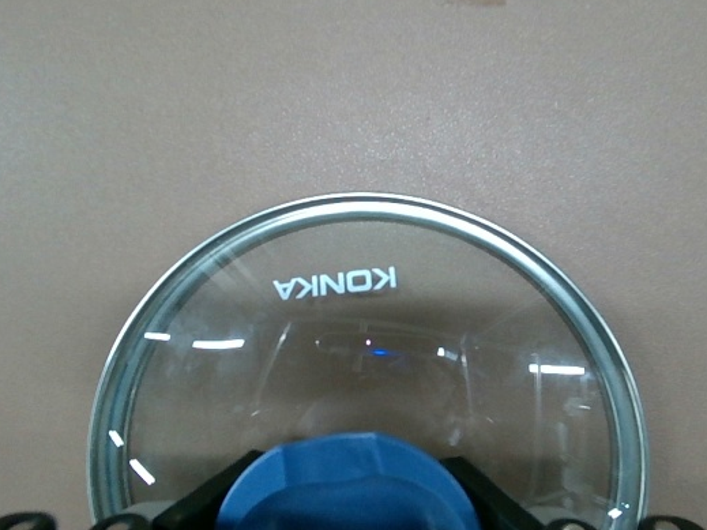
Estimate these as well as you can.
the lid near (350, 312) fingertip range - 47 millimeters
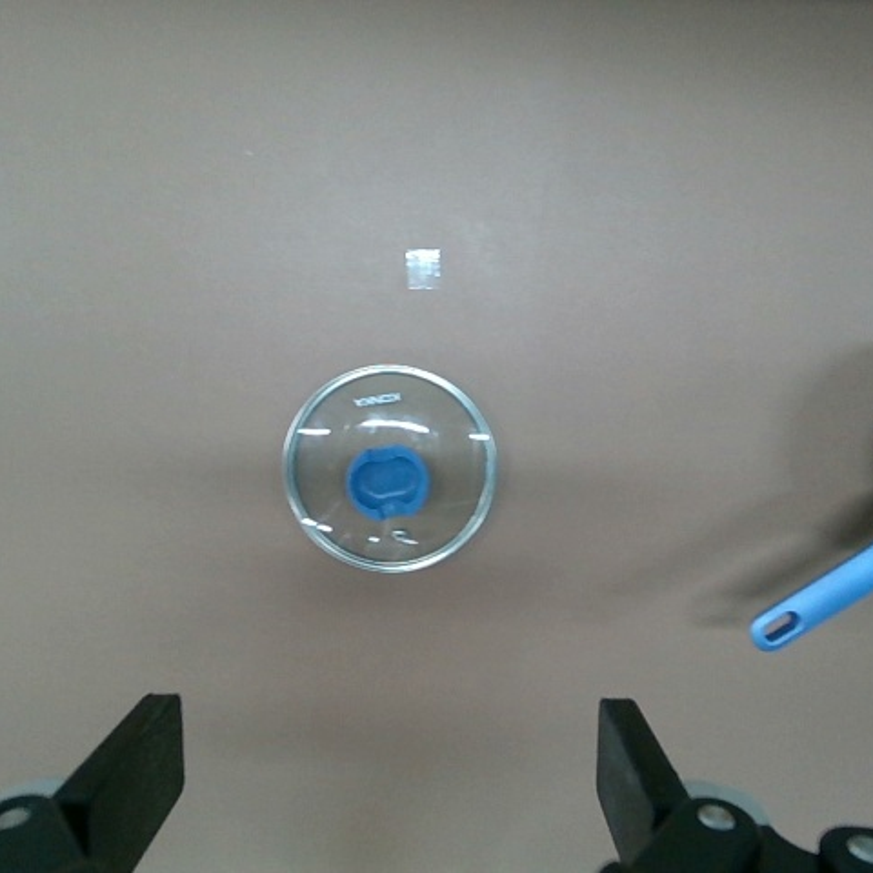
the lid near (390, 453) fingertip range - 365 millimeters
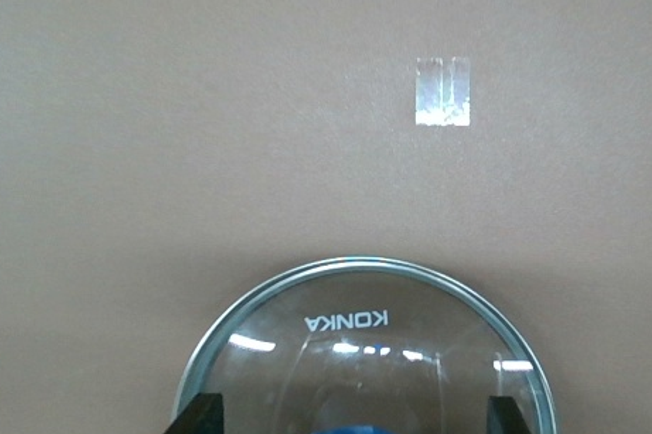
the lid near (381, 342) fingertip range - 82 millimeters
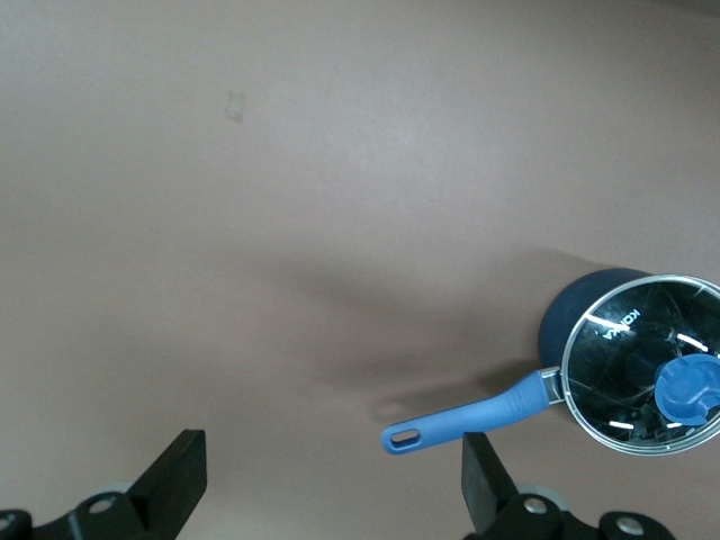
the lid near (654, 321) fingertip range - 337 millimeters
